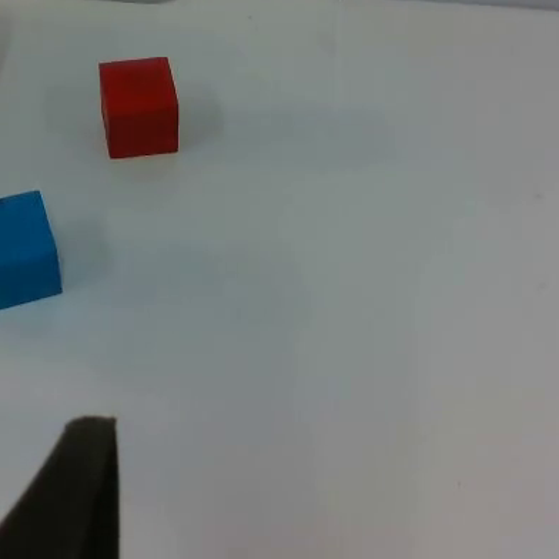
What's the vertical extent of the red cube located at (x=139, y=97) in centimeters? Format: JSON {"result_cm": 4.9}
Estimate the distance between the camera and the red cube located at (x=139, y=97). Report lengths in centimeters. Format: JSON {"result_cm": 58.7}
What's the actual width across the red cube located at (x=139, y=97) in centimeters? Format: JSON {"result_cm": 5.1}
